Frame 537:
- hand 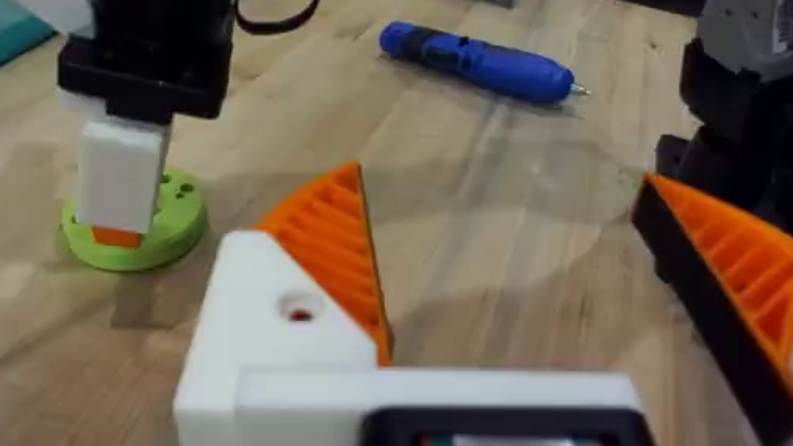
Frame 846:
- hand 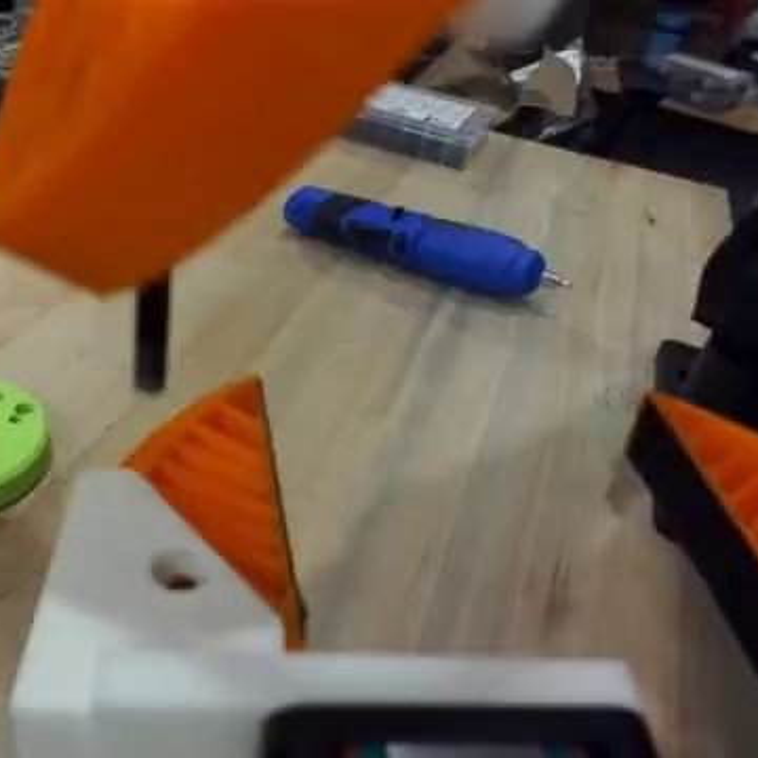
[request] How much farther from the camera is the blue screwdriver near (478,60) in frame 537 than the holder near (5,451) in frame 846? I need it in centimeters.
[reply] 20cm.
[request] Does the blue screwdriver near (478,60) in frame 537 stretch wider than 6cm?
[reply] Nope.
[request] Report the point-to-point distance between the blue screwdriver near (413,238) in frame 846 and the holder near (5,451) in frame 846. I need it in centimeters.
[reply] 34cm.
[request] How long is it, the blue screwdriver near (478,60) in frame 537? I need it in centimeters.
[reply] 21cm.
